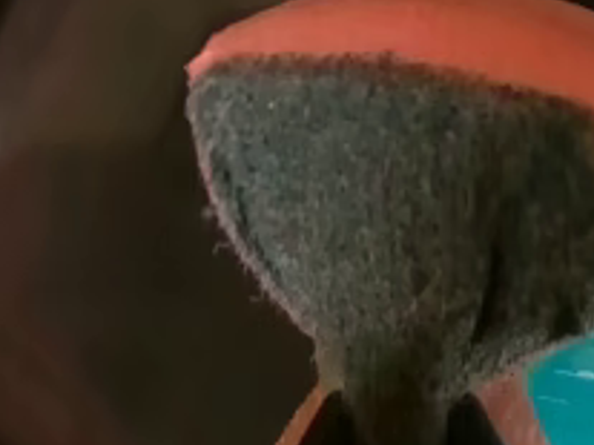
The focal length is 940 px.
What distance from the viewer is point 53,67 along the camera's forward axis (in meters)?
0.288

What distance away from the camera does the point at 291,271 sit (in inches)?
3.33

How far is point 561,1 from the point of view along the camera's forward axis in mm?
212

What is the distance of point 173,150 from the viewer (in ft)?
0.894

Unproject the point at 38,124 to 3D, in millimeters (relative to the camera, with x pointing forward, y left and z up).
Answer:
(294, 78, 31)

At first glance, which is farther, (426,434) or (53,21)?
(53,21)

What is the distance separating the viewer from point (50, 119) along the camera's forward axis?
11.49 inches

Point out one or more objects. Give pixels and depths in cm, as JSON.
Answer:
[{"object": "orange-backed scrub sponge", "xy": [443, 179], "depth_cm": 7.9}]

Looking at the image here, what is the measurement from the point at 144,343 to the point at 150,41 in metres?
0.090

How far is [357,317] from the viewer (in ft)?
0.273

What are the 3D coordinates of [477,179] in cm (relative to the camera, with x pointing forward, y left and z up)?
(7.9, -1.6, 0.4)

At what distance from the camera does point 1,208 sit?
30.8 cm

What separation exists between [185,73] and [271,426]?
10.3 cm

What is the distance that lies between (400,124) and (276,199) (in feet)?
0.043

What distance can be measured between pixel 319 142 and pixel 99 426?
9.50 inches

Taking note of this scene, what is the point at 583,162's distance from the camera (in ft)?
0.258

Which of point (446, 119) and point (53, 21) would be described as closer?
point (446, 119)
